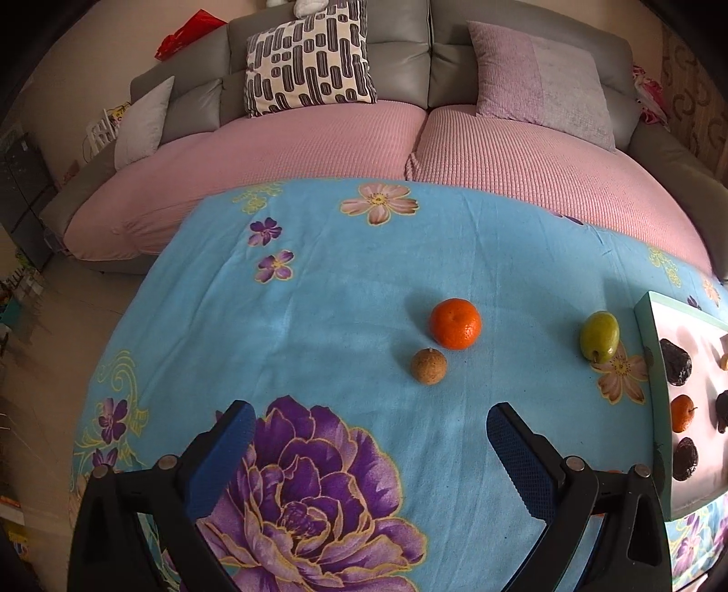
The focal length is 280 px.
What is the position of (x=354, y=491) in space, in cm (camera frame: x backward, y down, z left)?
(-15.7, 10.9, 0.9)

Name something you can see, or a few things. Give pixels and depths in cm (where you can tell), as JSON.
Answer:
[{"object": "tangerine", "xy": [455, 324], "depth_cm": 19.3}, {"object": "tray", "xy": [649, 328]}, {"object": "small brown fruit", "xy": [429, 365], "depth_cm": 18.3}, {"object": "blue flowered cloth", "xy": [319, 319], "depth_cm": 22.9}, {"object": "green fruit", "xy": [599, 336], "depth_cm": 17.1}]

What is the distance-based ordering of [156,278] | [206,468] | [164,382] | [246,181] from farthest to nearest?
[246,181] > [156,278] > [164,382] > [206,468]

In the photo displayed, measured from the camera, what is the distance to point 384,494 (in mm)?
155

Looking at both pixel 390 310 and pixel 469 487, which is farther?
pixel 390 310

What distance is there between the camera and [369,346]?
0.214 meters

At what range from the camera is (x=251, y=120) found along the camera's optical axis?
0.586 metres

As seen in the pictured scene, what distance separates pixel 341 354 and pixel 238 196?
29.7cm

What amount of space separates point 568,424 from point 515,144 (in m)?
0.494

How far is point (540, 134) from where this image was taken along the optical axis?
1.407ft

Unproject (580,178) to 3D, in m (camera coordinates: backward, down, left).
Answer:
(-0.332, -0.247, -0.367)

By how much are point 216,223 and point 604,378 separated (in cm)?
46.8

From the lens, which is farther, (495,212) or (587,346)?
(495,212)

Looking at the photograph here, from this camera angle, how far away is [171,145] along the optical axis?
71.2 cm

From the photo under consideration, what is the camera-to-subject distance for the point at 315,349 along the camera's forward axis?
0.705 feet

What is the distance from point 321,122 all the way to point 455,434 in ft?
2.072

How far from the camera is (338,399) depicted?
193mm

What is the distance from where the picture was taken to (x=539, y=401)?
0.177 m
